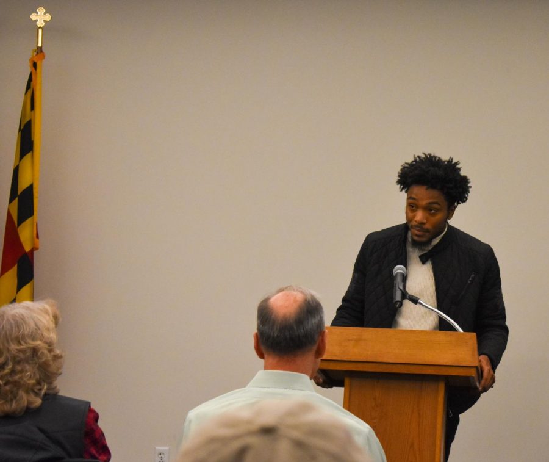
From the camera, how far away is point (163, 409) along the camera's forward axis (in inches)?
434

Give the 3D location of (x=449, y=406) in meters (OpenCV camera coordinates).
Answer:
(0.70, 0.70, 7.29)

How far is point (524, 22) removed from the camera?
10859 mm

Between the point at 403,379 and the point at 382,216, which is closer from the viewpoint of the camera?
the point at 403,379

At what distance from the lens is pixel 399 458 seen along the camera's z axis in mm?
6055

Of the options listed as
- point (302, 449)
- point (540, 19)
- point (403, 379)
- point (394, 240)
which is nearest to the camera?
point (302, 449)

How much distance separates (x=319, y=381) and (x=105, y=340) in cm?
474

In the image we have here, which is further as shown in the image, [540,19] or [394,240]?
[540,19]

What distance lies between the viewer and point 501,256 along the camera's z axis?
10.6m

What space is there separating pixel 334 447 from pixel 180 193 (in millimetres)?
8680

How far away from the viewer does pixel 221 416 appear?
8.73 feet

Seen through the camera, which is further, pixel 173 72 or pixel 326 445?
pixel 173 72

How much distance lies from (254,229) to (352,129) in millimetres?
856

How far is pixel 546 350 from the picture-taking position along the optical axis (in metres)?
10.4

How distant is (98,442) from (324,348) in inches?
37.6

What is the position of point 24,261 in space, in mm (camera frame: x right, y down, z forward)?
(-1499, 183, 10836)

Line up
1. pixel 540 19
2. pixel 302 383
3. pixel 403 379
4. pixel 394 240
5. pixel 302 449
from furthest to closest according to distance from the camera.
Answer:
pixel 540 19
pixel 394 240
pixel 403 379
pixel 302 383
pixel 302 449

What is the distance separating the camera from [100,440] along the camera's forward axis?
5090mm

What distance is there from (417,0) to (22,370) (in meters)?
6.59

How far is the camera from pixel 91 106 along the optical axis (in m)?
11.4

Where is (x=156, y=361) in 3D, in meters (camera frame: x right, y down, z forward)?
(-0.72, 0.80, 11.10)

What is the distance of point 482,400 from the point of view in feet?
34.3

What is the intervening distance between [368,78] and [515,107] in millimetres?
925
